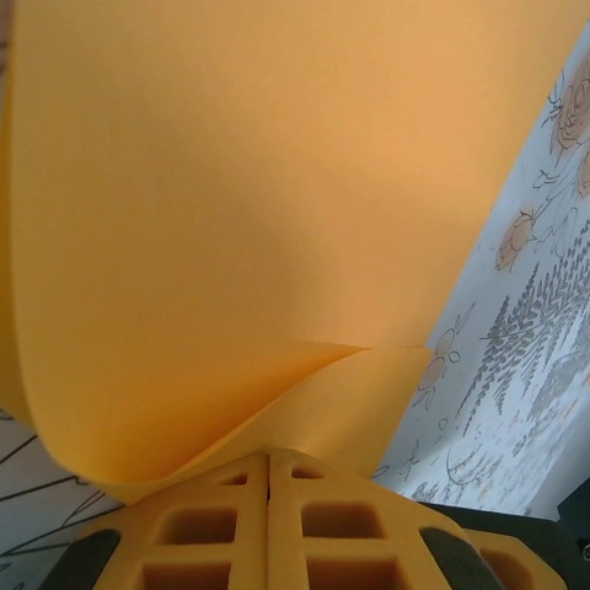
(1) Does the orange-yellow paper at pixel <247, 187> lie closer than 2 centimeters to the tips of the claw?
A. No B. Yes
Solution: A. No
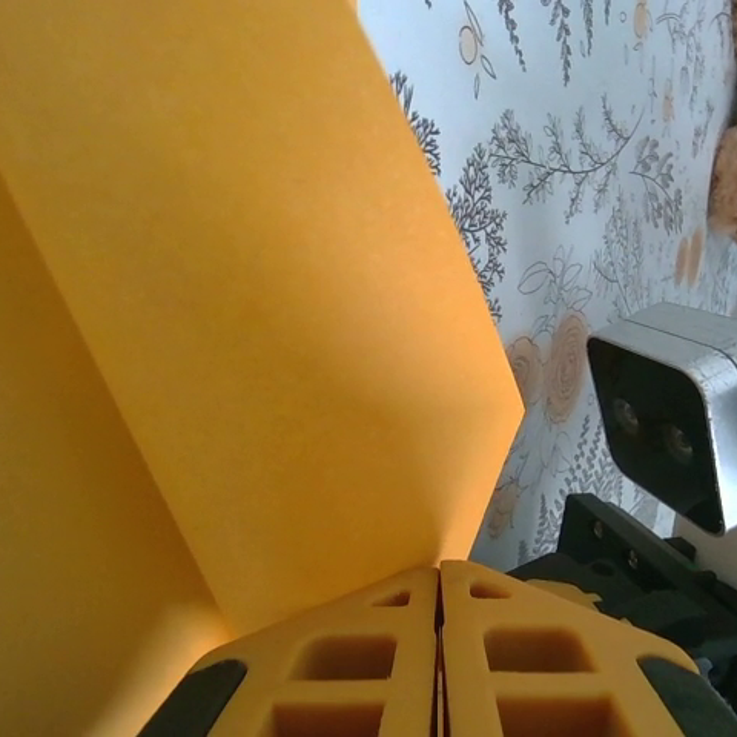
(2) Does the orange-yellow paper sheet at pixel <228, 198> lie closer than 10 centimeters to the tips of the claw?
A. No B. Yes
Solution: B. Yes
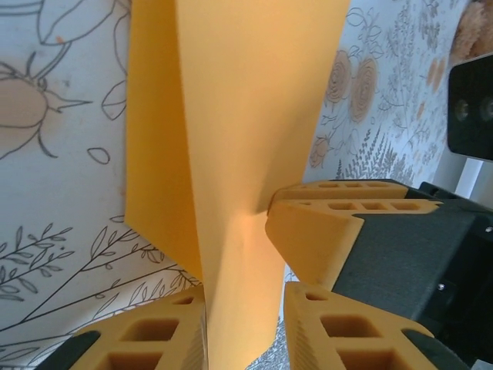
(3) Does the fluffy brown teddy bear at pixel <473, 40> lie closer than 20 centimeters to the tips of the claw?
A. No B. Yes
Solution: A. No
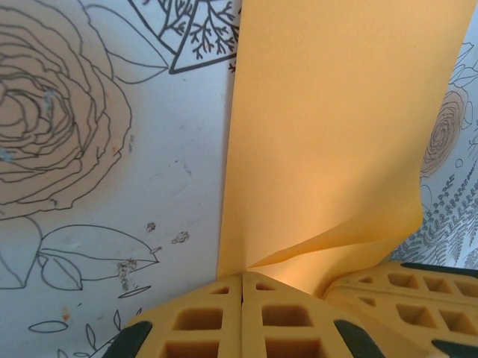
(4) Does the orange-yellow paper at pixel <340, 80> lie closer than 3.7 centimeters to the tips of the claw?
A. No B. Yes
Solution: A. No
